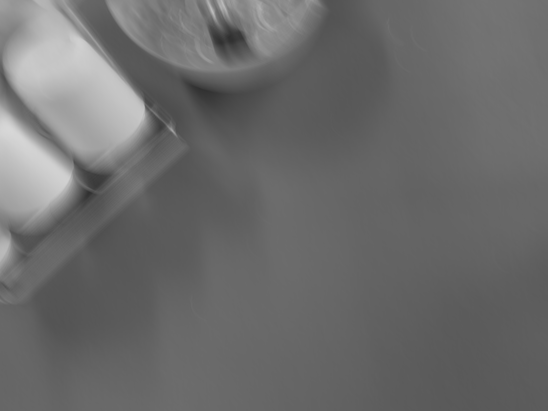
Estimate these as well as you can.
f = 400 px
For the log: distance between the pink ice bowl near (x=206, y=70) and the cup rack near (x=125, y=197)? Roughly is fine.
0.15 m
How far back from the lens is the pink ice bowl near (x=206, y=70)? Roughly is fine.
0.34 m
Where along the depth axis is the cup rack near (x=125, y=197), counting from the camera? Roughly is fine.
0.40 m
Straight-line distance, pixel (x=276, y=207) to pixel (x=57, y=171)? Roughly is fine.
0.19 m
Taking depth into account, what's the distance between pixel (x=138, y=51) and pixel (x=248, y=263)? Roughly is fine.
0.26 m
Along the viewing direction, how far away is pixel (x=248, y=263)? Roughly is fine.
0.38 m
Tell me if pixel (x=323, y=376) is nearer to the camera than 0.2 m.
no
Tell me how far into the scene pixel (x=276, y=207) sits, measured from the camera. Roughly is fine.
0.39 m
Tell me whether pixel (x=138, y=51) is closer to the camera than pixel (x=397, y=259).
no
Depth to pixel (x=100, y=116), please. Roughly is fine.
0.29 m
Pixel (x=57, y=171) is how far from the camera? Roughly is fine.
0.30 m
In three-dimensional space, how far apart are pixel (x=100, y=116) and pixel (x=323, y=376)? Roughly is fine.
0.28 m
